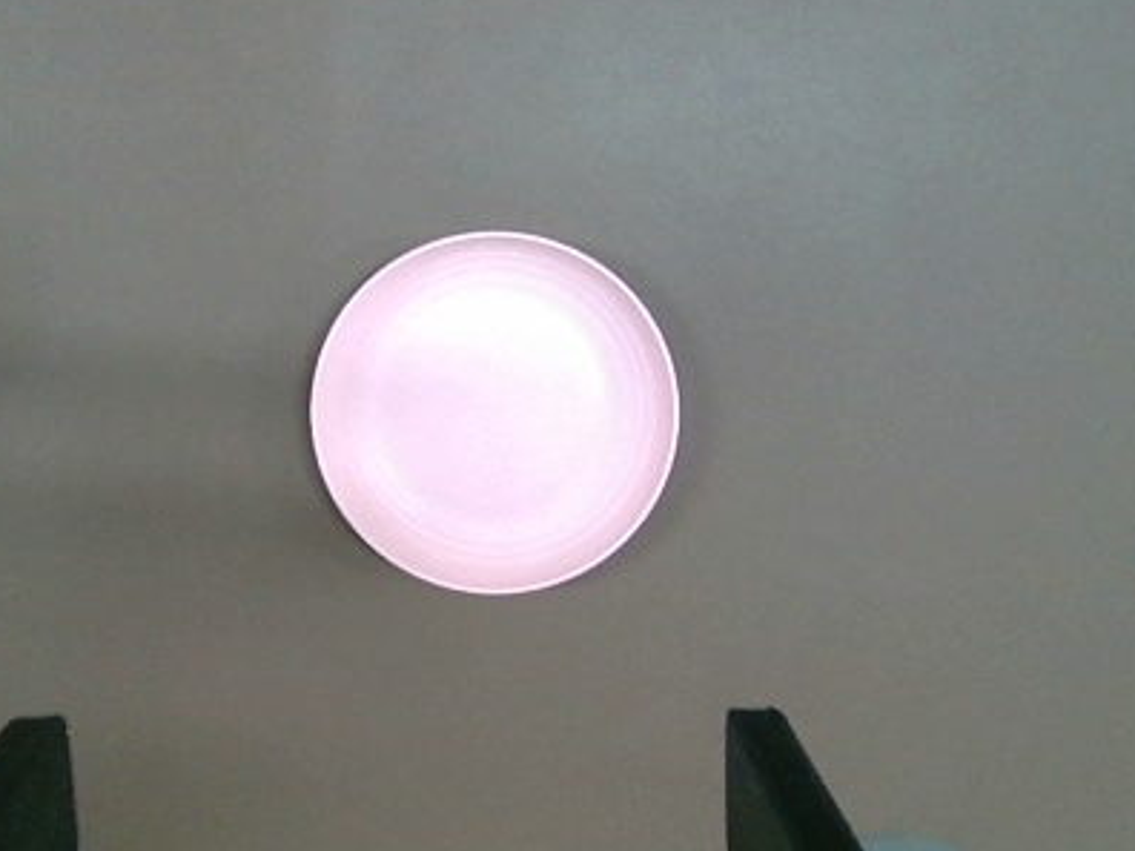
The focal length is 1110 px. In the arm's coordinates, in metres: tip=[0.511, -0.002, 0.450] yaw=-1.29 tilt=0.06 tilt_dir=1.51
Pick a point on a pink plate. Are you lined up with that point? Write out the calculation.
Pink plate: at (497, 382)
Spot straight below the gripper: (491, 362)
Offset right in the picture ≈ 0.003 m
Offset up in the picture ≈ -0.011 m
Picture right, in the arm's axes = (cos(yaw), sin(yaw)) = (cos(-1.29), sin(-1.29)) = (0.277, -0.961)
Picture up, in the arm's axes = (-sin(yaw), cos(yaw)) = (0.961, 0.277)
Move = offset right × picture right + offset up × picture up = 0.003 × (0.277, -0.961) + (-0.011) × (0.961, 0.277) = (-0.010, -0.006) m
New position = tip + move = (0.511, -0.002) + (-0.010, -0.006) = (0.501, -0.008) m
Length of the move = √((-0.010)² + (-0.006)²) = 0.012 m
Lined up (within 0.02 m)? 0.012 < 0.02, so yes
